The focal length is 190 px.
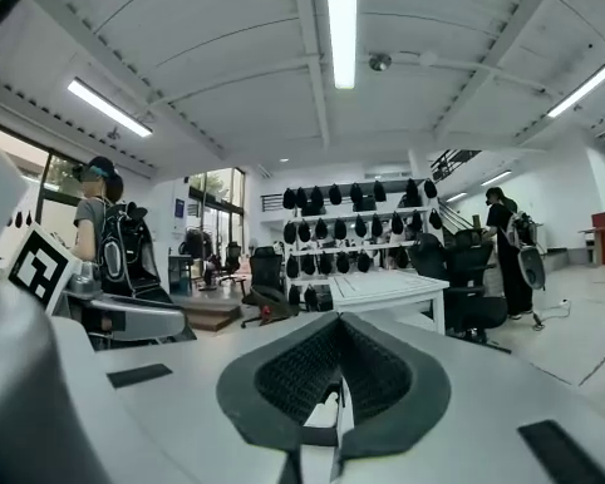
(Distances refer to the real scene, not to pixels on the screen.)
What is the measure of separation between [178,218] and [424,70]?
5783mm

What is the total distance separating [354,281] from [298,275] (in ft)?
3.88

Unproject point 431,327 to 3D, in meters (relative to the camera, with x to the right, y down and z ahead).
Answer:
(0.644, 0.469, 0.815)

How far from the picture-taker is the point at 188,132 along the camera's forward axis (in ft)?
7.97

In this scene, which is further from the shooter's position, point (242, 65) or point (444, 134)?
point (444, 134)

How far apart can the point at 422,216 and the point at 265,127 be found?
2665 mm

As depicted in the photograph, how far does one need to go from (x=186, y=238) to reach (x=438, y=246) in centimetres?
551.1

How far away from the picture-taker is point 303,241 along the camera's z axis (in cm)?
232.4

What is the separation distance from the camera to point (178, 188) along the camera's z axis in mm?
4594

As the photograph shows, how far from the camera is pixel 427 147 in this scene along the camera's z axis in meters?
2.51

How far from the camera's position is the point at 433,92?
5.348ft

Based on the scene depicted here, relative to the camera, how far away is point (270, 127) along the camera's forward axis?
2691 millimetres

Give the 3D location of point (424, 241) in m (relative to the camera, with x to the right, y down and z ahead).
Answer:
(0.984, 0.013, 1.344)

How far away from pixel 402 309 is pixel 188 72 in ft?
9.85

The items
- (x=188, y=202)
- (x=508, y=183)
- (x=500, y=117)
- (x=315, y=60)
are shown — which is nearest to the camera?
(x=315, y=60)

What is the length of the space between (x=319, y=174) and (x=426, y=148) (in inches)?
176.49

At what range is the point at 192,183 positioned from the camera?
5.14 metres

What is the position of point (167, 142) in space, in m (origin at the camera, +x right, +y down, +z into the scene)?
(-2.429, -1.642, 2.813)

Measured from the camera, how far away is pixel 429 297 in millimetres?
820

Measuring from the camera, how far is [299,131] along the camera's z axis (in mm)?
2788

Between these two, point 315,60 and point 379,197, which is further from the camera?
point 379,197

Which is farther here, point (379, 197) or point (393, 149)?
point (393, 149)

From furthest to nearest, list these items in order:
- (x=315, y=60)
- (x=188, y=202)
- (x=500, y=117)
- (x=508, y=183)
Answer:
(x=188, y=202)
(x=508, y=183)
(x=500, y=117)
(x=315, y=60)
